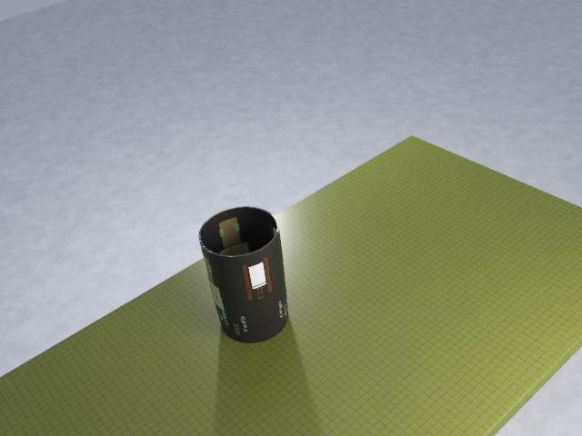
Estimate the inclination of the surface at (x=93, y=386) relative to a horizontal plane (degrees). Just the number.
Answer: 0
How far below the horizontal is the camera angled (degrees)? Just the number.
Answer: 37
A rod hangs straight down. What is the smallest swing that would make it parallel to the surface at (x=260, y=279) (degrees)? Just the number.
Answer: 0
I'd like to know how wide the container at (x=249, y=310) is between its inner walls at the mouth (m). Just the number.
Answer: 0.115
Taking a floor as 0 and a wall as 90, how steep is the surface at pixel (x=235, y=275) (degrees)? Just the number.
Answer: 90
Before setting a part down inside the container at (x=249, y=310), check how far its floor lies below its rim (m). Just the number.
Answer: 0.182
